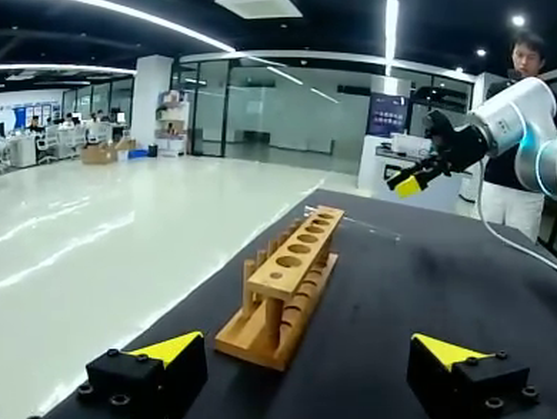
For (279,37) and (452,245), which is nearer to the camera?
(452,245)

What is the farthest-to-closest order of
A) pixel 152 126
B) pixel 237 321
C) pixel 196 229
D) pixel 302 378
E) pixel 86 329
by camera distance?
pixel 152 126
pixel 196 229
pixel 86 329
pixel 237 321
pixel 302 378

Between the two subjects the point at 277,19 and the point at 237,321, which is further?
the point at 277,19

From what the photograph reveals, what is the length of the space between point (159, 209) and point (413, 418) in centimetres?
348.1

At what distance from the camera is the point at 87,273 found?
184.2 cm

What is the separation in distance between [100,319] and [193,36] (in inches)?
202.92

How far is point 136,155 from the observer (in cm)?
614.3

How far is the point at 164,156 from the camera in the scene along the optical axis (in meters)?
6.43

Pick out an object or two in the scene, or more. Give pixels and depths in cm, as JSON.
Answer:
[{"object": "rack", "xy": [284, 288], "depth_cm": 22.2}]

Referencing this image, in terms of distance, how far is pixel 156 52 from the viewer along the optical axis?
5589mm

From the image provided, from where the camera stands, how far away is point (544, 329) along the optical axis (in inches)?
10.27

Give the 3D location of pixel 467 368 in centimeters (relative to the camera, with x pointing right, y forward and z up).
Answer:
(5.0, 6.2, -4.3)

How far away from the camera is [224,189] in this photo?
4193mm

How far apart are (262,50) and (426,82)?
3.41 meters

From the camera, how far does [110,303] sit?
1.57 metres

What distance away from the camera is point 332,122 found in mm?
5851

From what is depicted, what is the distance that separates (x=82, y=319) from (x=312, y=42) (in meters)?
5.43

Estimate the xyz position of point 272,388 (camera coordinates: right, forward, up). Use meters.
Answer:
(-0.009, 0.216, -0.145)
